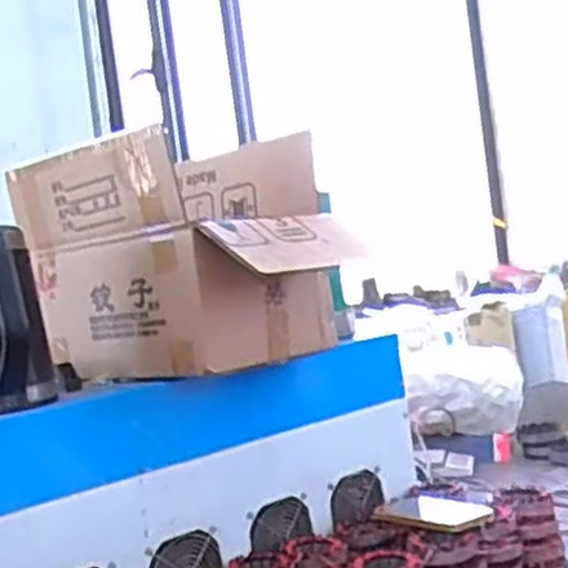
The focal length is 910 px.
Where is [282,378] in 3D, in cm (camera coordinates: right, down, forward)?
(-0.3, 13.3, 126.8)

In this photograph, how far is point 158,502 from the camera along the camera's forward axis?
1.128 metres

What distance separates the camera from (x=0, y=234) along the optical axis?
40.95 inches

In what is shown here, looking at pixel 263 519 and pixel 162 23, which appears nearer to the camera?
pixel 263 519

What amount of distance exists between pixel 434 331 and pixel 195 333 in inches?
64.80

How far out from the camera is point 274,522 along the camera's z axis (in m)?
1.246

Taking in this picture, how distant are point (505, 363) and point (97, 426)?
163.0 centimetres

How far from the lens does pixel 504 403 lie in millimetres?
2402

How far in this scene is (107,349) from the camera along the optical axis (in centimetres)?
120.7

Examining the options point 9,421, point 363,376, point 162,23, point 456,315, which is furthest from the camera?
point 456,315

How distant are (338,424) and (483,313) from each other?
148.5 centimetres

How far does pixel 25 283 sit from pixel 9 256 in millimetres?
40

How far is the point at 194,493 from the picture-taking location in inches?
45.85

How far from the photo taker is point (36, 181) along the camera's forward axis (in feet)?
4.072

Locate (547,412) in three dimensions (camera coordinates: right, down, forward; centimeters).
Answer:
(74.0, 36.2, 258.7)

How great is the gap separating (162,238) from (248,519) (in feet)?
1.319

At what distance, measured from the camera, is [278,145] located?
49.99 inches

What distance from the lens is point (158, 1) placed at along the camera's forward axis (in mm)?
2246

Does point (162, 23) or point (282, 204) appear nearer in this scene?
point (282, 204)

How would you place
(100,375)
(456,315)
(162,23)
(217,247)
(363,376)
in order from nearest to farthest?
1. (217,247)
2. (100,375)
3. (363,376)
4. (162,23)
5. (456,315)

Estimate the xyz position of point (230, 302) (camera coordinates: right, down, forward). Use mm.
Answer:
(-66, 23, 1116)

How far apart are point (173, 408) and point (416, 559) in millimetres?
351
